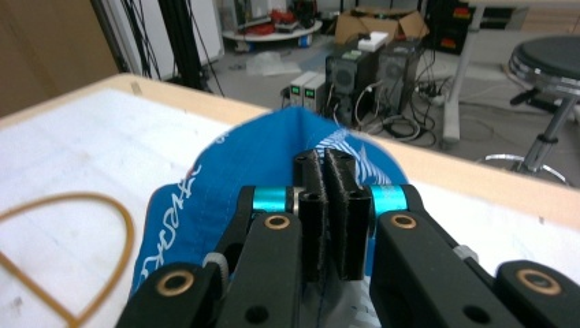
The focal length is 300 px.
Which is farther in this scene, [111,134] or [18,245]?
[111,134]

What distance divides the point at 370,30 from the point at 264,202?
2437 millimetres

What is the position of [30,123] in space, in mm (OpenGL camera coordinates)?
(-357, 56, -406)

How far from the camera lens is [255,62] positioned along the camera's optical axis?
7.921ft

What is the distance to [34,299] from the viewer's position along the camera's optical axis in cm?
19.9

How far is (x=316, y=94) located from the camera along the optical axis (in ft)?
5.350

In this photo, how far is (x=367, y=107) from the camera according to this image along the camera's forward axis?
5.193 feet

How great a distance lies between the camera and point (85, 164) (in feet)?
1.056

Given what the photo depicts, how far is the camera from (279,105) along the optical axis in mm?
1840

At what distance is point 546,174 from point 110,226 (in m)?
1.401

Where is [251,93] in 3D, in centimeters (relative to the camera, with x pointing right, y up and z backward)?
(-26.0, 47.6, -199.5)

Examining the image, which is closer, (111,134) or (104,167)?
(104,167)

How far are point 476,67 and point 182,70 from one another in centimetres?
196.4

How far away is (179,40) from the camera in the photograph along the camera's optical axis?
119.8cm

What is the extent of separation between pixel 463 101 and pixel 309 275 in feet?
6.283

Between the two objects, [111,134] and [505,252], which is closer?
[505,252]

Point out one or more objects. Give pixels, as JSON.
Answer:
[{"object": "cap", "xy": [226, 170]}]

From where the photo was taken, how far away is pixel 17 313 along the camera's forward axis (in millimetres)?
193
